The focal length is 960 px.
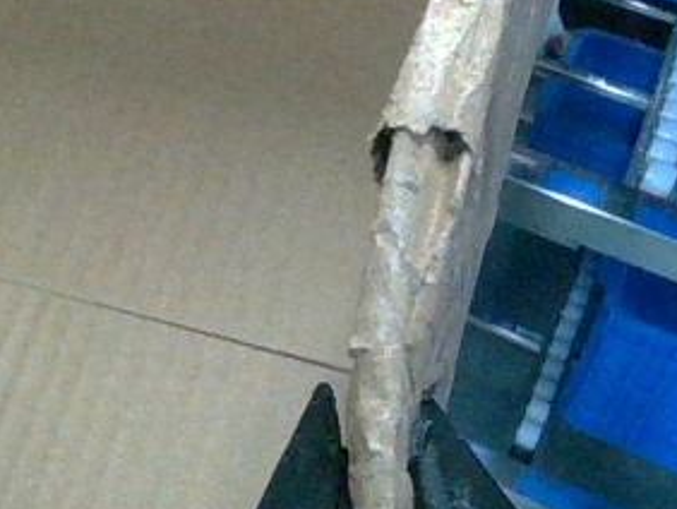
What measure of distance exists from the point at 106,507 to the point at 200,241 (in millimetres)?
78

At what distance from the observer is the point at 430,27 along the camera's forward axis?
0.089 metres

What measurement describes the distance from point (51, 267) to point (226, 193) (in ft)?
0.183

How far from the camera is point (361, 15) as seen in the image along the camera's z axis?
0.308m

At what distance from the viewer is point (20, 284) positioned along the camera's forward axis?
27.5 centimetres

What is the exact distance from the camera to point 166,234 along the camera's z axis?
11.05 inches

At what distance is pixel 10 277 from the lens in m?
0.276

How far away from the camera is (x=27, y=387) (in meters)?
0.262

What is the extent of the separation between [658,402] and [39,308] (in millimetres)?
727

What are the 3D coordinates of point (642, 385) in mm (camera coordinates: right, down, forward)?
(266, 113, 875)

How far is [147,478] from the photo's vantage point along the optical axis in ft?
0.829

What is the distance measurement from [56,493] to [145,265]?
0.220 feet

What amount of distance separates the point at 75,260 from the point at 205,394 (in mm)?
57

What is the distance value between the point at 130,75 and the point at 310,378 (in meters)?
0.116

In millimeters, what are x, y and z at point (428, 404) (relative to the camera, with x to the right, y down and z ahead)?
(8, 14, 93)

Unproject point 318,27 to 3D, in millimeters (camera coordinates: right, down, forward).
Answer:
(-7, -74, 306)

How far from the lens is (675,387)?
0.876 meters

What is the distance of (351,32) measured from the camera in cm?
30.6
